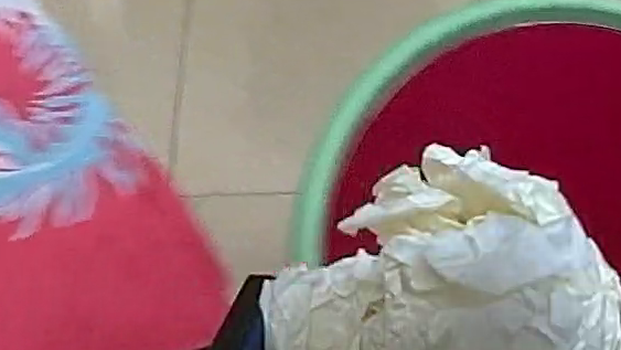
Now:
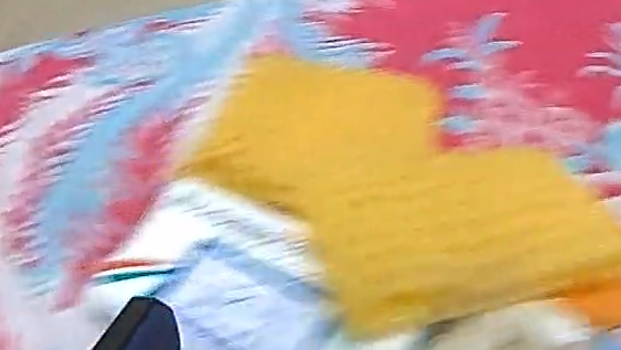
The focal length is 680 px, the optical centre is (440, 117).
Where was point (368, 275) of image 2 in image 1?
out of view
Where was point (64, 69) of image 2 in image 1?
out of view
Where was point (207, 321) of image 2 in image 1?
out of view
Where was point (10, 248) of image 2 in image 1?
out of view
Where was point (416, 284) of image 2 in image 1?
out of view
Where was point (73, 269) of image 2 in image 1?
out of view
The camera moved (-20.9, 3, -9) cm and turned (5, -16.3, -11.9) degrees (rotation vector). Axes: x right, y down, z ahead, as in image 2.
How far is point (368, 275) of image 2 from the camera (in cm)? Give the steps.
Match in image 1: out of view, so can't triangulate
Estimated depth ≈ 15.4 cm
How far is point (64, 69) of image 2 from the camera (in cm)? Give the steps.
Match in image 1: out of view, so can't triangulate
Estimated depth ≈ 27.7 cm
